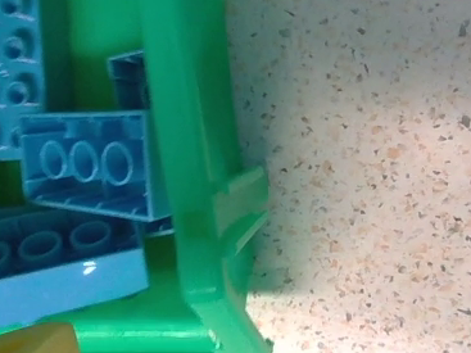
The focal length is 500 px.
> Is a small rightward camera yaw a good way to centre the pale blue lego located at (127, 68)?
no
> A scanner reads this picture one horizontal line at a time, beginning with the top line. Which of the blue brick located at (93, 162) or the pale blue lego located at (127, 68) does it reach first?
the pale blue lego
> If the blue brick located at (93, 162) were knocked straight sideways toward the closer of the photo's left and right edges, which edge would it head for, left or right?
left
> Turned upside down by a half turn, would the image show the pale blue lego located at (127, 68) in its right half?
yes
